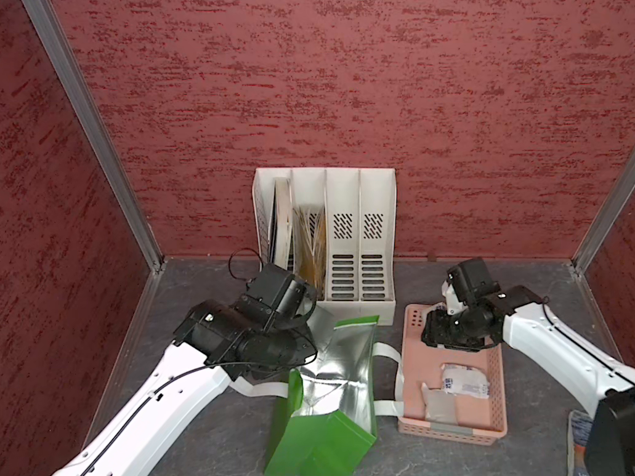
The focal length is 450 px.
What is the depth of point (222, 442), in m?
0.91
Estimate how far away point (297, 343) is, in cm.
64.5
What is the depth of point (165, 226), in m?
1.19
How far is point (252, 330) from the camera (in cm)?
48.3
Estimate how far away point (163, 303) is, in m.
1.14
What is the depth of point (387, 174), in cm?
104.7
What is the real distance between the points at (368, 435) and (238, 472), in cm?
34.8
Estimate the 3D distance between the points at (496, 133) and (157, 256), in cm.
93.0
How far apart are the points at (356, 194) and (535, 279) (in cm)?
53.8
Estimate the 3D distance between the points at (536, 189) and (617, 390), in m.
0.73
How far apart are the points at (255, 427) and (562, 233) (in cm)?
92.6
